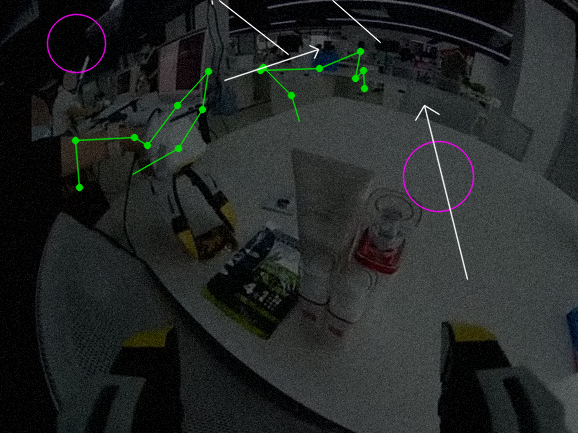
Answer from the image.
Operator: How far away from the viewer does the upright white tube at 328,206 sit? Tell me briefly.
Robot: Around 15.8 cm.
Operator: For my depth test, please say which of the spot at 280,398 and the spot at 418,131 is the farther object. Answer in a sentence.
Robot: The farther one is the spot at 418,131.
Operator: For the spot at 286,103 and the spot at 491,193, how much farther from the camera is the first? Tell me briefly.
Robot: 242.4 cm, approximately.
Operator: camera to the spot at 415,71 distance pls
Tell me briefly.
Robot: 275.8 cm or so.
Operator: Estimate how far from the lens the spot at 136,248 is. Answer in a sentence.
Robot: Its depth is about 34.0 cm.
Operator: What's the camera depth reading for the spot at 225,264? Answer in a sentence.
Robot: It's about 30.8 cm away.
